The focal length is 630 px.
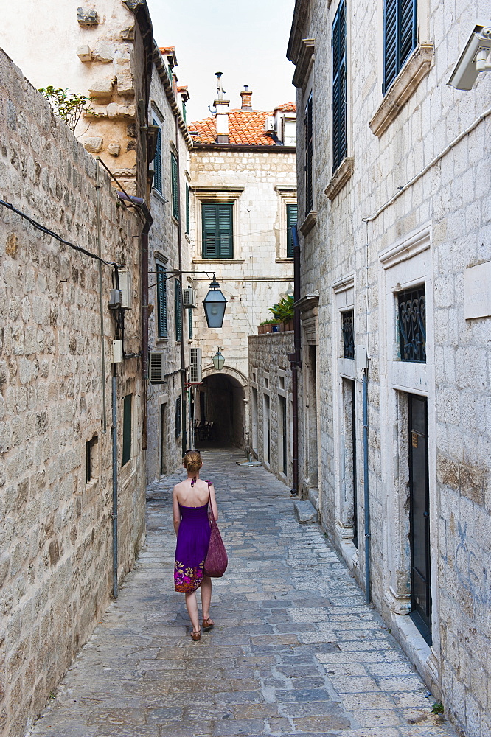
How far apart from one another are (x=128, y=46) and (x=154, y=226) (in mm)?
6769

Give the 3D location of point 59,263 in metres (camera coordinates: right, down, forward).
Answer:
(-1.27, -0.71, 4.29)

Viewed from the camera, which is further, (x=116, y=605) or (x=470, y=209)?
(x=116, y=605)

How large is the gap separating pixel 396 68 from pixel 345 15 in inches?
104

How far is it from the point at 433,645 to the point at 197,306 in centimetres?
1911

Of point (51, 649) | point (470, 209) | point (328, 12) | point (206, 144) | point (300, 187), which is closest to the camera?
point (470, 209)

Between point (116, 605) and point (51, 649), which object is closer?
point (51, 649)

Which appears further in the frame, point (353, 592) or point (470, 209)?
point (353, 592)

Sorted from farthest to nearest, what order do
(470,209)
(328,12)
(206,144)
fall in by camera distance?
1. (206,144)
2. (328,12)
3. (470,209)

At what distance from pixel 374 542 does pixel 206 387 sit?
24.6m

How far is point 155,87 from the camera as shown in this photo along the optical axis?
48.4 ft

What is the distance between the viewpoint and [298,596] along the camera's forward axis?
6121 millimetres

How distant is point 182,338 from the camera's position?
19031 mm

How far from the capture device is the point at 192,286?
22297 mm

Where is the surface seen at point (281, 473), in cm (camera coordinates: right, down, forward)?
(82, 241, 1449)

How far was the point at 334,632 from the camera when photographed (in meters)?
5.21

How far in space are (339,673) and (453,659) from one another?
1088 millimetres

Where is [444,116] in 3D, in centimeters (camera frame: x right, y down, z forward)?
(114, -144, 361)

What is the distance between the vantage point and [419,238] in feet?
13.6

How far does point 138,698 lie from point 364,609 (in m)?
2.47

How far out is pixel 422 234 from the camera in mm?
4066

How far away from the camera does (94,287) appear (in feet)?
17.9

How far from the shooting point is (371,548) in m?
5.84
